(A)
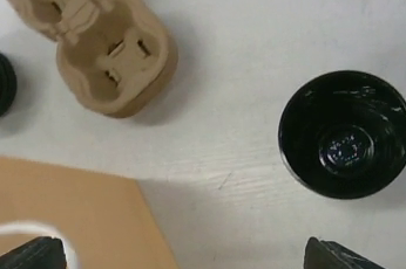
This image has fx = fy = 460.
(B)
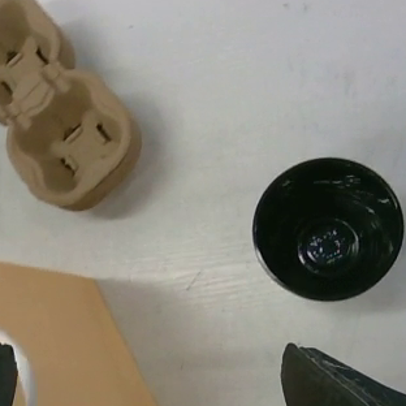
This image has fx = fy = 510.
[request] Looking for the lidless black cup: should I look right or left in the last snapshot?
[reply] right
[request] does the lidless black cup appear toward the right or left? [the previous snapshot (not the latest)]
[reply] right
